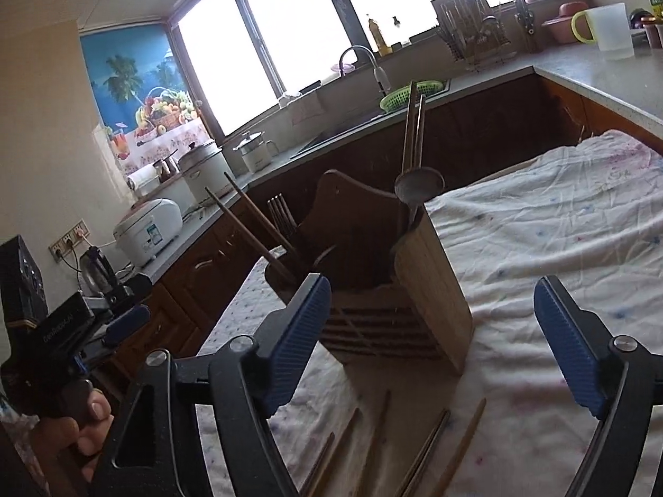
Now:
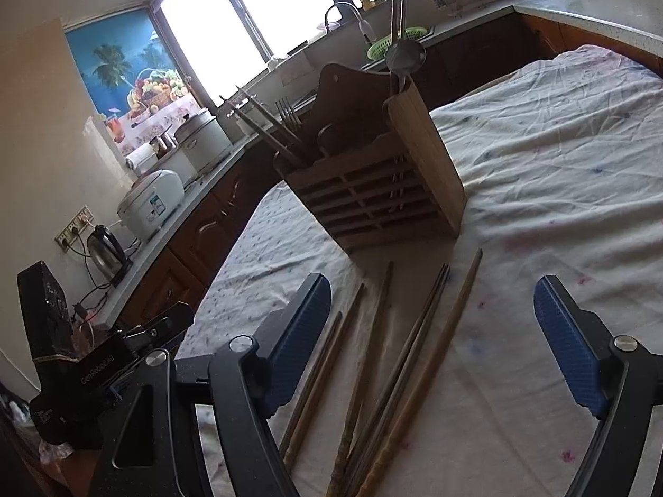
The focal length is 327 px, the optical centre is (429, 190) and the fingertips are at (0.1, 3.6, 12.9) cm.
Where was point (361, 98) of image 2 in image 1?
[364, 217]
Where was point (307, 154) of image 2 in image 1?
[301, 268]
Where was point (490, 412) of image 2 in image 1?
out of view
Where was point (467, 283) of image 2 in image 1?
[466, 435]
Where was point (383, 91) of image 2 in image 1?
[390, 214]
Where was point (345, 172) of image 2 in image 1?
[343, 307]
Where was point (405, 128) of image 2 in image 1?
[412, 277]
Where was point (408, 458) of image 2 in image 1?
out of view
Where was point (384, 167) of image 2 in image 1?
[385, 314]
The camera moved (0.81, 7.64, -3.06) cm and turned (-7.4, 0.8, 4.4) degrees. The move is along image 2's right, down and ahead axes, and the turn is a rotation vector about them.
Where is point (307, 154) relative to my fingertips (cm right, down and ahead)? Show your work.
In image 1: (301, 268)
Lens distortion: too large to triangulate
Estimated depth ≈ 29.9 cm
Right of the camera ≈ -11.8 cm
Down from the camera ≈ -3.5 cm
Offset = (right, down, depth) - fingertips = (-11.8, -3.5, 29.9) - (0.1, 3.6, 12.9) = (-11.9, -7.1, 17.0) cm
Between the fingers? no
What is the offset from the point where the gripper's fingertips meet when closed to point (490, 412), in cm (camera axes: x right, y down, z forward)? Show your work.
In image 1: out of view, so can't triangulate
Estimated depth ≈ 14.7 cm
Right of the camera ≈ 3.3 cm
Down from the camera ≈ 12.2 cm
Offset = (right, down, depth) - fingertips = (3.3, 12.2, 14.7) - (0.1, 3.6, 12.9) = (3.2, 8.6, 1.8) cm
Between the fingers? no
